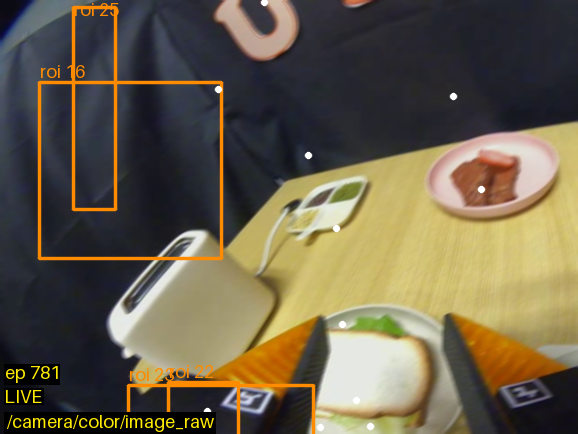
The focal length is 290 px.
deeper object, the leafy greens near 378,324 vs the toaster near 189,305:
toaster
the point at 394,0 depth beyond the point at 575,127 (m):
0.12
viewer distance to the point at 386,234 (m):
0.41
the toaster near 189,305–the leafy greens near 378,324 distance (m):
0.22
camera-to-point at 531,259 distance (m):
0.22
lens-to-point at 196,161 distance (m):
1.11
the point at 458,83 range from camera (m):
0.47
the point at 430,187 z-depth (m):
0.40
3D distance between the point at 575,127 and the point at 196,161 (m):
1.18
